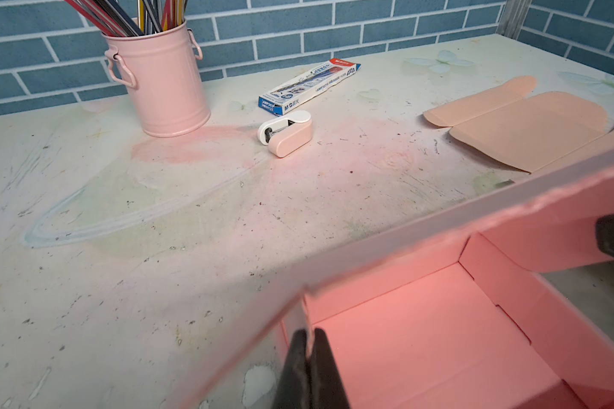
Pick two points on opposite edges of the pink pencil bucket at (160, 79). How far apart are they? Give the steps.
Physical size ≈ 11.7 cm
Opposite edges: (150, 35), (168, 136)
Apparent size = √((168 - 150)² + (136 - 35)²) = 103 px
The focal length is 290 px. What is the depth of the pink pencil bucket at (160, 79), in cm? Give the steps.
Distance = focal length · physical size / apparent size = 290 · 11.7 / 103 = 32.9 cm
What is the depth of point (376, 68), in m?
0.528
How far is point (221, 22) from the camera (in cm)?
50.2
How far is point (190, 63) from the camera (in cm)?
36.0
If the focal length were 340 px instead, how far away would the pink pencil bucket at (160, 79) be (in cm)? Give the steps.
Distance = focal length · physical size / apparent size = 340 · 11.7 / 103 = 38.6 cm
